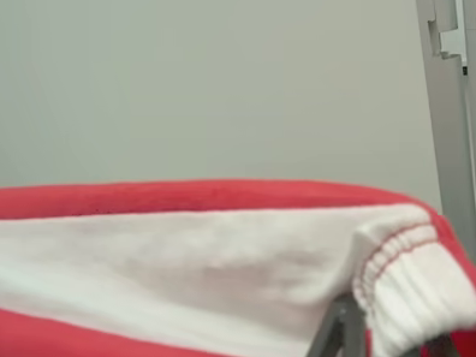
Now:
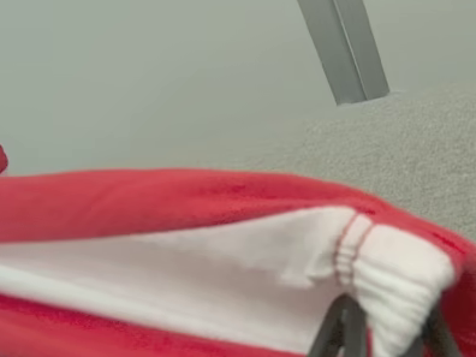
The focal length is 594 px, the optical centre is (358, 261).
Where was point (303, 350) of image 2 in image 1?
moved
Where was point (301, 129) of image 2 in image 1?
hidden
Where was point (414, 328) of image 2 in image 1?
moved
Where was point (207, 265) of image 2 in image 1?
moved
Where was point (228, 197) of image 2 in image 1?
moved
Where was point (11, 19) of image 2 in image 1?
[153, 105]
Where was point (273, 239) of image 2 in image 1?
moved
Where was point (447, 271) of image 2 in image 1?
moved
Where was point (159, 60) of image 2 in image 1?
[280, 175]
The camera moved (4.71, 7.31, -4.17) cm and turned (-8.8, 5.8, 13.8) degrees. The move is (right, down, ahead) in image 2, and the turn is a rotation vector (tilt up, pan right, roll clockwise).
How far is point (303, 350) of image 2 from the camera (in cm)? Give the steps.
Match in image 1: it moved, so can't triangulate
Depth ~ 11.5 cm
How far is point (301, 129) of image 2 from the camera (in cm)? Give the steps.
Match in image 1: hidden, so can't triangulate
Depth ~ 39.1 cm
